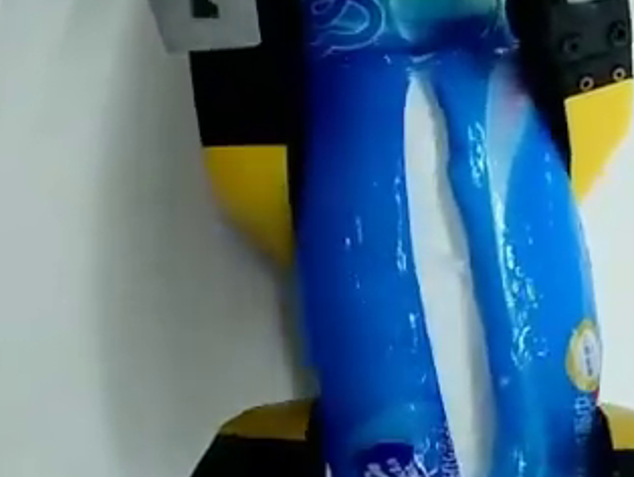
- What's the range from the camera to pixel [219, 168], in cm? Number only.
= 9.6
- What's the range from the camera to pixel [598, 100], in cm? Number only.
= 7.6
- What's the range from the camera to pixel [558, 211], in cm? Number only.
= 8.7
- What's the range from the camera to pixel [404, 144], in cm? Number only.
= 9.4
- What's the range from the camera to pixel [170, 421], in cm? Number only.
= 15.2
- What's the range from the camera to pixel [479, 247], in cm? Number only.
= 8.9
